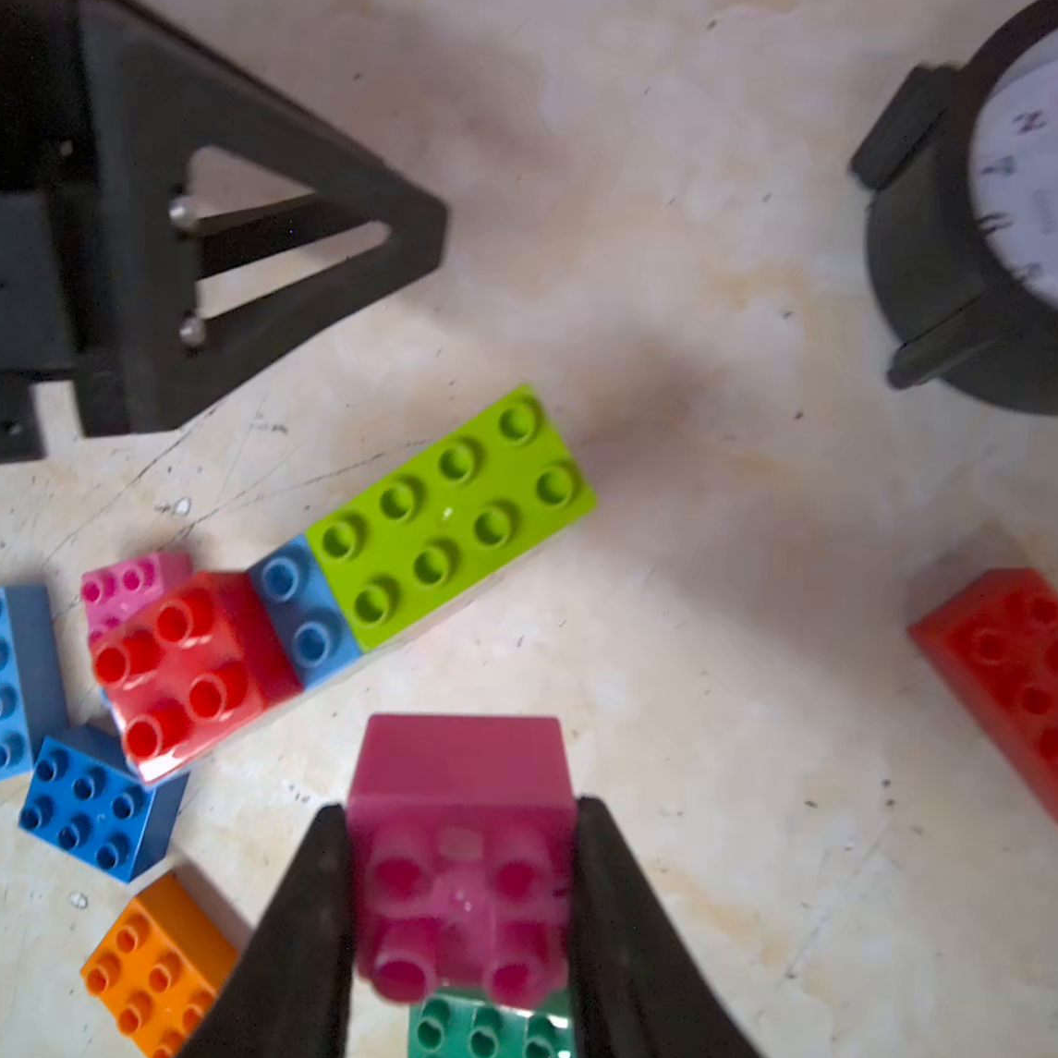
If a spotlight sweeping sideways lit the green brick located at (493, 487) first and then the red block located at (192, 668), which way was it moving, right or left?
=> Left.
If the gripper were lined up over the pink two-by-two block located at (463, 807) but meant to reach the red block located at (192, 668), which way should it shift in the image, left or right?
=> Left.
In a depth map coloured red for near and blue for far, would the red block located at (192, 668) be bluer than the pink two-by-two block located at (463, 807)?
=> Yes.
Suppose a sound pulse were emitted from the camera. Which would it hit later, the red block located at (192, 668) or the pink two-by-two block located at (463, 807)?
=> The red block.
